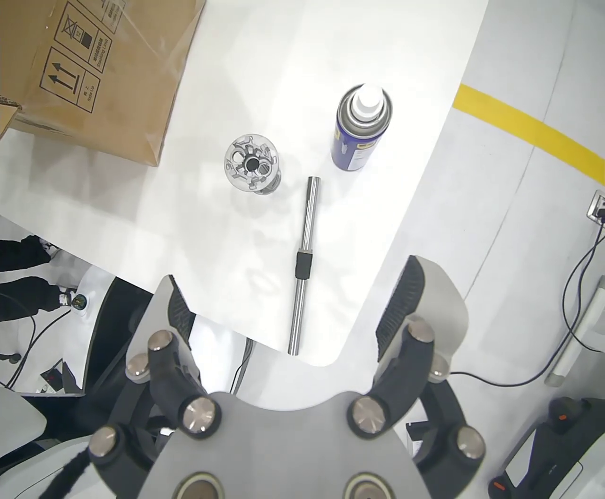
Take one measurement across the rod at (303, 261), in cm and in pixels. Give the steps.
Actual span: about 22.9 cm
Edge pixels: (295, 355), (311, 176)
Span in pixels = sqrt((311 - 295)^2 + (355 - 176)^2) = 180 px
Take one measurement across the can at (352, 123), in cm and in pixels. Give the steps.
Actual span: about 4.4 cm
Edge pixels: (336, 113), (379, 140)
Span in pixels = sqrt((379 - 336)^2 + (140 - 113)^2) = 51 px
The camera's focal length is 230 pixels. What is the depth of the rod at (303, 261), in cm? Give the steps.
Depth = focal length * actual span / span in pixels = 230 * 22.9 / 180 = 29.3 cm
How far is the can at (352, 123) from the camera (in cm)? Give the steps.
Depth = focal length * actual span / span in pixels = 230 * 4.4 / 51 = 19.8 cm
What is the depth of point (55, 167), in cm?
32.8
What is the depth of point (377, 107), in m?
0.170
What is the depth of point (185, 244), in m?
0.314
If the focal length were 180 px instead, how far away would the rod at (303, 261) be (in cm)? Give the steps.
Depth = focal length * actual span / span in pixels = 180 * 22.9 / 180 = 22.9 cm
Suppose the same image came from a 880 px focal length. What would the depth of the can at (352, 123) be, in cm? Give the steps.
Depth = focal length * actual span / span in pixels = 880 * 4.4 / 51 = 75.9 cm
